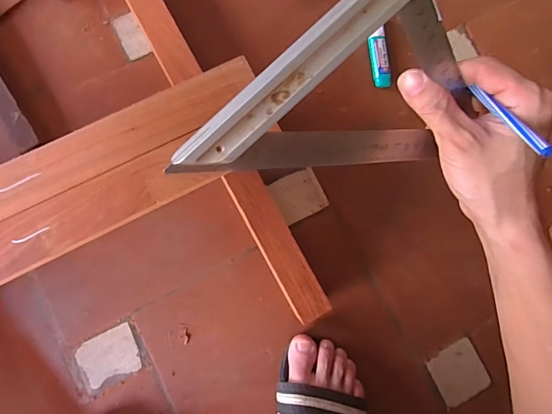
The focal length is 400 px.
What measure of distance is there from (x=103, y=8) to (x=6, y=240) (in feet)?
1.092

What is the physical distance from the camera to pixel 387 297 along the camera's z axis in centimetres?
56.6

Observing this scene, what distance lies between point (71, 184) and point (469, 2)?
23.58 inches

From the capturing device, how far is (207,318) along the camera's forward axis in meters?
0.530

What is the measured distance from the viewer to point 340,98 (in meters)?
0.546

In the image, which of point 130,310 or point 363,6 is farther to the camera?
point 130,310

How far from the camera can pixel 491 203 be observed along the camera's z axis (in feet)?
0.924

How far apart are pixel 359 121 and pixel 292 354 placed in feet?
1.033

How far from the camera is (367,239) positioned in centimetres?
55.5

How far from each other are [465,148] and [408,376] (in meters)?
0.398

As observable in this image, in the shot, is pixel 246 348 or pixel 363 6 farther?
pixel 246 348

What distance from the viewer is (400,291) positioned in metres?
0.568

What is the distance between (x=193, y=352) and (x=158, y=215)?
0.585ft

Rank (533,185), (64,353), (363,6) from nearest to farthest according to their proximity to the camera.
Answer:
(363,6) → (533,185) → (64,353)

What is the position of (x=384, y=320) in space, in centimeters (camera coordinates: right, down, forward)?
(14.0, 14.6, 56.5)

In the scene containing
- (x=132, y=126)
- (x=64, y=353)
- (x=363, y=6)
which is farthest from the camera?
(x=64, y=353)

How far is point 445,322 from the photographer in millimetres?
578

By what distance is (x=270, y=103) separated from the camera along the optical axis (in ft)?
0.746

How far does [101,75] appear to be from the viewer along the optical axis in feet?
1.679

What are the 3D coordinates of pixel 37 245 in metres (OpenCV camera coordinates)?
(-0.248, 0.039, 0.402)

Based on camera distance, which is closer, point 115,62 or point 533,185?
point 533,185

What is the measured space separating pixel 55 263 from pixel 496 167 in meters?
0.492

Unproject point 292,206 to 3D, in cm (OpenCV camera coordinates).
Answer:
(2.0, -0.4, 54.6)
